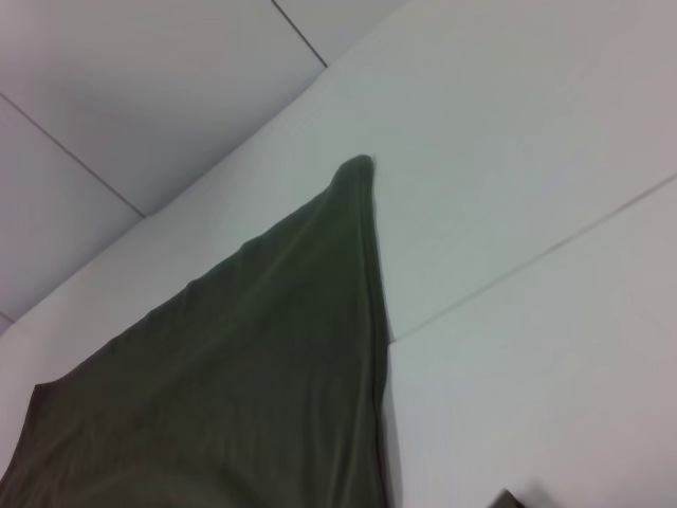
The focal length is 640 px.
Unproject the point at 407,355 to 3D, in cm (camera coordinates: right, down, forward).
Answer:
(3.9, 6.1, 39.7)

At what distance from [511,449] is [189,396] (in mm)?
319

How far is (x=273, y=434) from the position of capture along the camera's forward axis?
1.413ft

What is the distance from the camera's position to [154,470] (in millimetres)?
502

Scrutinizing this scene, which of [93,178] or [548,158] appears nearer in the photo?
[548,158]

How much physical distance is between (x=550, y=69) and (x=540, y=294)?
0.234 meters

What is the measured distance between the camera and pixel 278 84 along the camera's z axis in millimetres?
895

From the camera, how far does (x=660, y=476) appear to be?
252 millimetres

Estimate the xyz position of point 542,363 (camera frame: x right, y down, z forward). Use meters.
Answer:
(0.100, 0.054, 0.326)

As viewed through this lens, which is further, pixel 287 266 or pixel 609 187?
pixel 287 266

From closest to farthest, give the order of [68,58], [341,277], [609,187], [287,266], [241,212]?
1. [609,187]
2. [341,277]
3. [287,266]
4. [241,212]
5. [68,58]

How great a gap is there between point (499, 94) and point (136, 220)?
694 mm

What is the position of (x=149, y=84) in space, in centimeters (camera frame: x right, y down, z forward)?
(-27.1, -24.1, 90.0)

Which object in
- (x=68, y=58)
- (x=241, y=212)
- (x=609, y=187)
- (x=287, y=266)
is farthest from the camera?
(x=68, y=58)

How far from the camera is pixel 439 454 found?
1.087ft

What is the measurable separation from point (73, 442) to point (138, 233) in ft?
1.455

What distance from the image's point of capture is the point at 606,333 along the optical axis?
0.312 meters

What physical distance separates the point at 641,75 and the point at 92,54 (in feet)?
2.352

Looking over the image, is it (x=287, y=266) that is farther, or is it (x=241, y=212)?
(x=241, y=212)

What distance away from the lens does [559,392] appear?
0.309 metres

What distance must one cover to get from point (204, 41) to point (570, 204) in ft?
2.069

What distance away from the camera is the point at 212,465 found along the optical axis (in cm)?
45.5

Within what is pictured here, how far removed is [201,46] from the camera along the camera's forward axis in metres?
0.869
